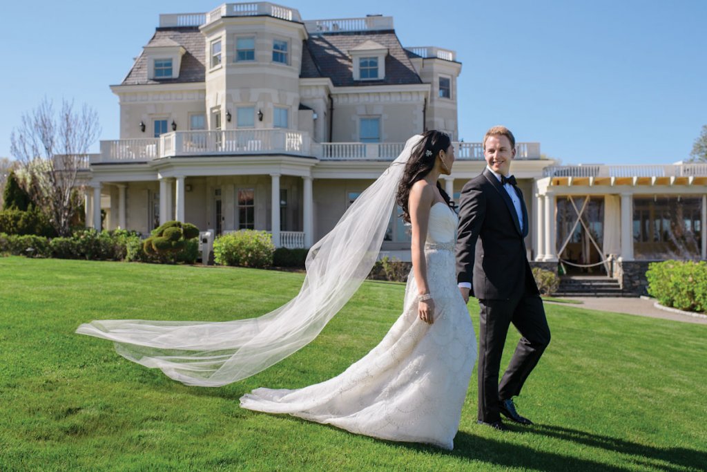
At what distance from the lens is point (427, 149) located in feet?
15.6

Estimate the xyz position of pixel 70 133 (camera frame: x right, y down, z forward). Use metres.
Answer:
(-11.94, -4.30, 25.45)

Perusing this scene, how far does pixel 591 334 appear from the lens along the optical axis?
38.0 feet

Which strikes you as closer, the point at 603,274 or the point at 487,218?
the point at 487,218

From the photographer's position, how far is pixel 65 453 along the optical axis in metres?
3.99

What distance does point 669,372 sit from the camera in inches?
337

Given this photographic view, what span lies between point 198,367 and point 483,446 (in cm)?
260

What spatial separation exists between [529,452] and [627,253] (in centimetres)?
2257

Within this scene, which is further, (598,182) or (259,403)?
(598,182)

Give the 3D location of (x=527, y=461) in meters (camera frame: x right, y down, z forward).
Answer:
(1.26, 1.64, 4.38)

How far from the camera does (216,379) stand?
17.4 ft

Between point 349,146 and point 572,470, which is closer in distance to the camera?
point 572,470

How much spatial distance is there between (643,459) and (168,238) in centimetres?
1712

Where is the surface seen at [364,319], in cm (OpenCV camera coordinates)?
(19, 143, 1032)

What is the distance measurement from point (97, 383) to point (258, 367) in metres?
1.45

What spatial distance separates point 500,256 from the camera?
5.10 metres

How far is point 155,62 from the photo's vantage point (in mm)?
28594

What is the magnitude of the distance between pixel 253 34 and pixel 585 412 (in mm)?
23351

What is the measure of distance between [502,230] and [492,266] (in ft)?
1.05

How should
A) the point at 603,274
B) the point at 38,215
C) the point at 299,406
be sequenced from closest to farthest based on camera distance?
the point at 299,406
the point at 38,215
the point at 603,274

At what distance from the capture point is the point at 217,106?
2672 cm

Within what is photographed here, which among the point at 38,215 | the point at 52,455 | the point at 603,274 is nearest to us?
the point at 52,455

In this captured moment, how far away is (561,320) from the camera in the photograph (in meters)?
13.2
